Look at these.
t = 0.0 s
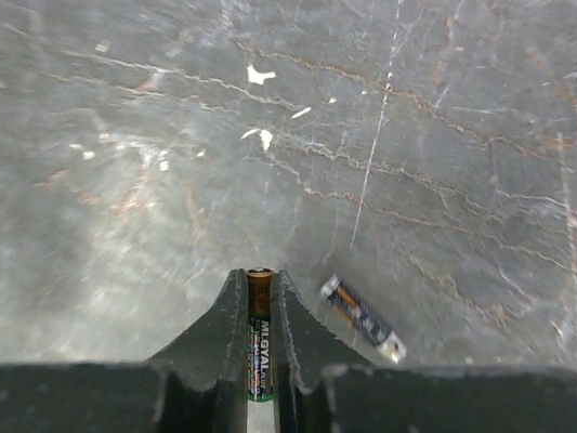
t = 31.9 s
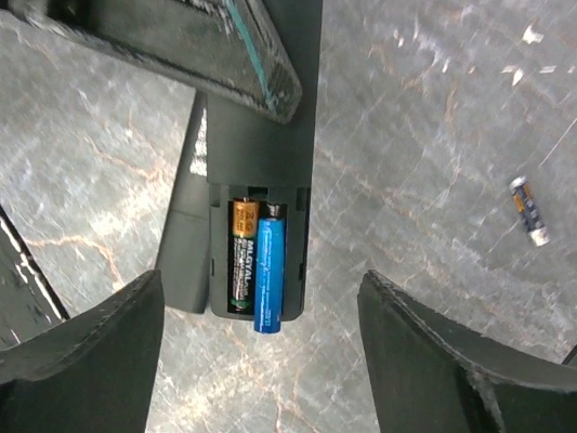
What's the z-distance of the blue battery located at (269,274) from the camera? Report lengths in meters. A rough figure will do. 0.17 meters
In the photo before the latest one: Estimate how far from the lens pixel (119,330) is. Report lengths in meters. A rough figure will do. 0.19 meters
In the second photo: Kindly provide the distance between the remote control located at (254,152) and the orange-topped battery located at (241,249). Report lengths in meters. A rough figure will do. 0.04 meters
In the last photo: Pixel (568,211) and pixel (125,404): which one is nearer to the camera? Pixel (125,404)
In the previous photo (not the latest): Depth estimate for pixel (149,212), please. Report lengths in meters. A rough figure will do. 0.19 meters
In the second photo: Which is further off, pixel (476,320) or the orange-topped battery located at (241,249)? Pixel (476,320)
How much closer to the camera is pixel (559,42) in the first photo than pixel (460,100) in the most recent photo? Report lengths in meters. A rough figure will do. 0.10 meters
